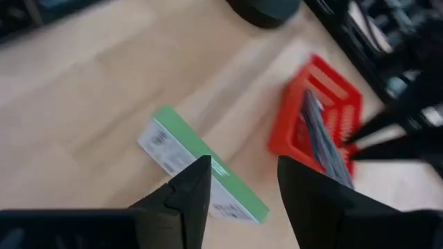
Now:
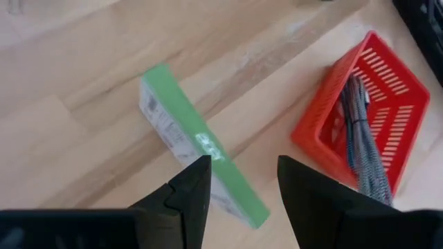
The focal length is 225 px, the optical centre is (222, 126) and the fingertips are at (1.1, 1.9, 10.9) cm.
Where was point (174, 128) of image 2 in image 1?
[181, 155]
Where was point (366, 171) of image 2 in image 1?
[330, 164]
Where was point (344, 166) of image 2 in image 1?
[314, 163]
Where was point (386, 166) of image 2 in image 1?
[344, 158]
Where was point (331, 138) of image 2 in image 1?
[299, 142]
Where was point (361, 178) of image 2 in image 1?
[328, 170]
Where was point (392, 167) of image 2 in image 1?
[348, 158]
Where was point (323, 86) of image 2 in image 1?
[285, 101]
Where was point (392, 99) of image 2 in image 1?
[337, 102]
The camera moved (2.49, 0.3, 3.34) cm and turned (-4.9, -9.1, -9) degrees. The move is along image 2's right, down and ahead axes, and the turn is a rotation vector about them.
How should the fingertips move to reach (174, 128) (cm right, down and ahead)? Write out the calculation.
Match in image 1: (181, 155)
Lens distortion: small
Corrected for the turn = (181, 155) rotated by (4.9, 9.1, 9) degrees = (215, 131)
Shift in x = 215 - 174 = 41 px
Pixels from centre = 215 - 222 = -7 px
Depth = (focal length * move right - pixels from centre * move ahead) / shift = (225 * 2.49 - (-7) * 3.34) / 41 = (560.25 - (-23.38)) / 41 = 583.63 / 41 = 14.2 cm
Right of the camera = (x - centre x) * depth / focal length = (174 - 222) * 14.2 / 225 = -3.0 cm
Down from the camera = (y - centre y) * depth / focal length = (128 - 126) * 14.2 / 225 = 0.1 cm
Offset = (right, down, depth) - fingertips = (-3.0, 0.1, 14.2) - (1.1, 1.9, 10.9) = (-4.1, -1.8, 3.3) cm
Would the fingertips close on that exact spot? no
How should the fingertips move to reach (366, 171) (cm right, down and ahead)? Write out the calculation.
Match in image 1: (330, 164)
Lens distortion: small
Corrected for the turn = (330, 164) rotated by (4.9, 9.1, 9) degrees = (369, 168)
Shift in x = 369 - 366 = 3 px, too small to triangulate
Estimated depth ~ 19.4 cm
Right of the camera ~ 12.6 cm
Down from the camera ~ 3.9 cm
Offset = (right, down, depth) - fingertips = (12.6, 3.9, 19.4) - (1.1, 1.9, 10.9) = (11.5, 2.0, 8.5) cm
Would the fingertips close on that exact spot? no
